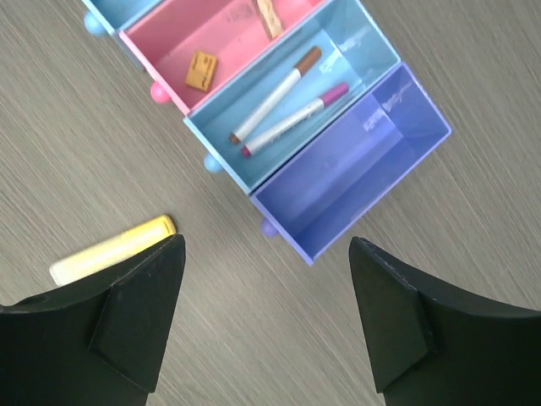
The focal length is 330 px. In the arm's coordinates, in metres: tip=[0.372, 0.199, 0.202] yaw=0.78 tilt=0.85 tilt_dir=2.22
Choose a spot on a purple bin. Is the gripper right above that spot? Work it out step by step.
Purple bin: pixel (353, 162)
Where the gripper would land: (242, 214)
Error right in the image ≈ 0.113 m
Error up in the image ≈ 0.053 m
Image right, in the arm's axes = (cos(yaw), sin(yaw)) = (cos(0.78), sin(0.78)) = (0.711, 0.703)
Image up, in the arm's axes = (-sin(yaw), cos(yaw)) = (-0.703, 0.711)
Move = error right · image right + error up · image up = 0.113 · (0.711, 0.703) + 0.053 · (-0.703, 0.711) = (0.043, 0.117) m
Target = tip + move = (0.372, 0.199) + (0.043, 0.117) = (0.415, 0.316) m
Distance to move = √(0.043² + 0.117²) = 0.125 m
Lined up (within 0.02 m)? 0.125 ≥ 0.02, so no
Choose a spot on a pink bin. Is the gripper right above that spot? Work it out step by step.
Pink bin: pixel (224, 29)
Where the gripper would land: (242, 214)
Error right in the image ≈ -0.019 m
Error up in the image ≈ 0.177 m
Image right, in the arm's axes = (cos(yaw), sin(yaw)) = (cos(0.78), sin(0.78)) = (0.711, 0.703)
Image up, in the arm's axes = (-sin(yaw), cos(yaw)) = (-0.703, 0.711)
Move = error right · image right + error up · image up = -0.019 · (0.711, 0.703) + 0.177 · (-0.703, 0.711) = (-0.138, 0.112) m
Target = tip + move = (0.372, 0.199) + (-0.138, 0.112) = (0.234, 0.311) m
Distance to move = √((-0.138)² + 0.112²) = 0.178 m
Lined up (within 0.02 m)? 0.178 ≥ 0.02, so no
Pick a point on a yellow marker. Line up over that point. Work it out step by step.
Yellow marker: pixel (96, 258)
Where the gripper would land: (242, 214)
Error right in the image ≈ -0.135 m
Error up in the image ≈ -0.040 m
Image right, in the arm's axes = (cos(yaw), sin(yaw)) = (cos(0.78), sin(0.78)) = (0.711, 0.703)
Image up, in the arm's axes = (-sin(yaw), cos(yaw)) = (-0.703, 0.711)
Move = error right · image right + error up · image up = -0.135 · (0.711, 0.703) + (-0.040) · (-0.703, 0.711) = (-0.068, -0.123) m
Target = tip + move = (0.372, 0.199) + (-0.068, -0.123) = (0.304, 0.076) m
Distance to move = √((-0.068)² + (-0.123)²) = 0.141 m
Lined up to begin with (within 0.02 m)? 0.141 ≥ 0.02, so no
